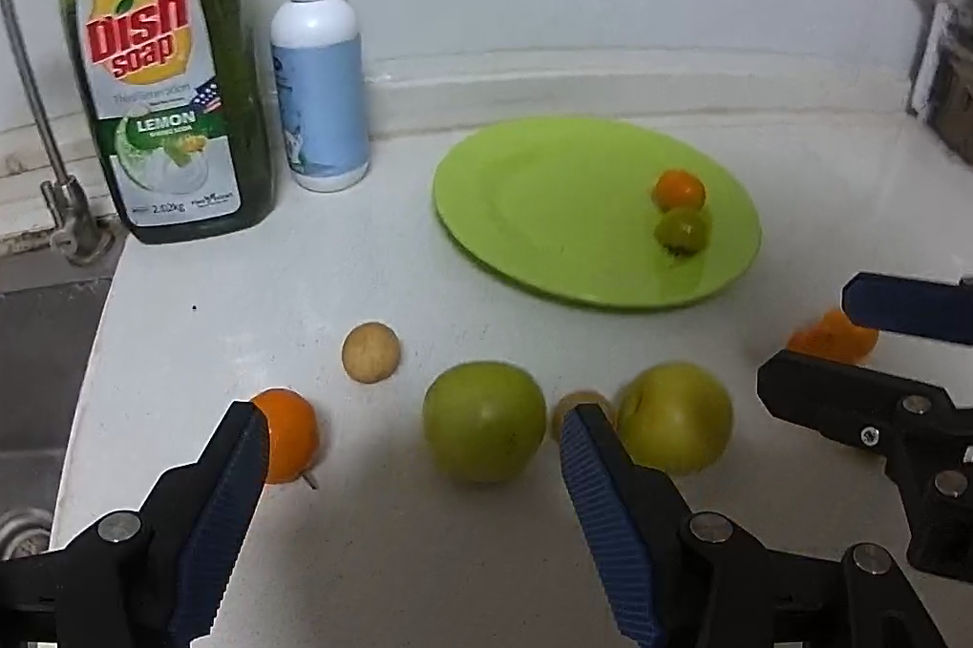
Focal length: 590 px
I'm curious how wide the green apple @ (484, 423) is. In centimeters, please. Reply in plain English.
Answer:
From the image, the width of the green apple @ (484, 423) is estimated at 4.9 cm.
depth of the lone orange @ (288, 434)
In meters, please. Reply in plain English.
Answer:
The range from the camera to the lone orange @ (288, 434) is 0.220 m.
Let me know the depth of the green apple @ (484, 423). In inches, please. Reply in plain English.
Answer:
The range from the camera to the green apple @ (484, 423) is 8.3 in.
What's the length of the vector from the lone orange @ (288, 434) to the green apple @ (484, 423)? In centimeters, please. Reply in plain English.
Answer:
The vector from the lone orange @ (288, 434) to the green apple @ (484, 423) has a length of 7.6 cm.
